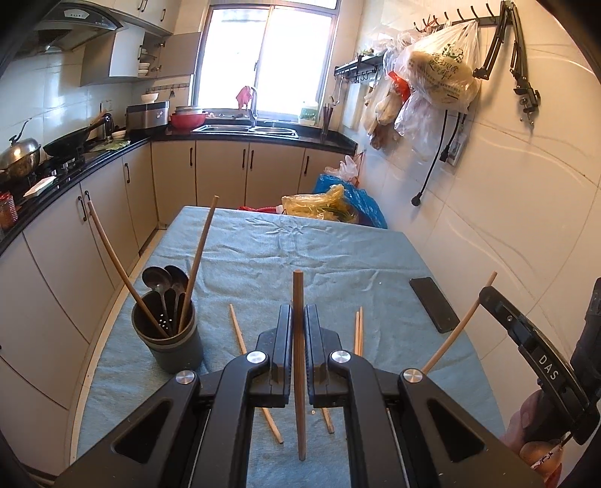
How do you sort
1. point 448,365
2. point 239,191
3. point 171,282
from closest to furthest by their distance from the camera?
point 171,282 → point 448,365 → point 239,191

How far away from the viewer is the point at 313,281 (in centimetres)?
47.1

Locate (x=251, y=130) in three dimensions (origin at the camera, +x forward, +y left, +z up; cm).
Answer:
(145.7, 33.9, 86.1)

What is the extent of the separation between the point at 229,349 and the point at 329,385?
0.954 ft

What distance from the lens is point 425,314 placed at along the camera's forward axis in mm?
443

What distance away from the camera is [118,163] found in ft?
3.02

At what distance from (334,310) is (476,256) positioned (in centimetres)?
44.6

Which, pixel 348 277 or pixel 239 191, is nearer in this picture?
pixel 348 277

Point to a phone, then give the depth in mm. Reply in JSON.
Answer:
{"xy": [434, 310], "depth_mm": 447}

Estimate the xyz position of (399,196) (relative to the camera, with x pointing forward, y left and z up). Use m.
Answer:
(0.923, -0.440, 0.243)

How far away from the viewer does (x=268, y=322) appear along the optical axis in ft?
1.21

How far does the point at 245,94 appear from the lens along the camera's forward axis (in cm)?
139.4

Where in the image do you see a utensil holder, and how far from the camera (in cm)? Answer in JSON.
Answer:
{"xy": [169, 342], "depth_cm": 21.1}

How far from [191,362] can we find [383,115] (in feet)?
3.62

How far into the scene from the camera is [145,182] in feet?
4.29

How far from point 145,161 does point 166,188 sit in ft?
0.93

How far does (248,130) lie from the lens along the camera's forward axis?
1467 mm

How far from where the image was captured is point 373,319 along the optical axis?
41.2cm

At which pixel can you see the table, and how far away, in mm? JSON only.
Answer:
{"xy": [262, 255], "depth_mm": 507}

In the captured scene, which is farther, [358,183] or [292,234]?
[358,183]
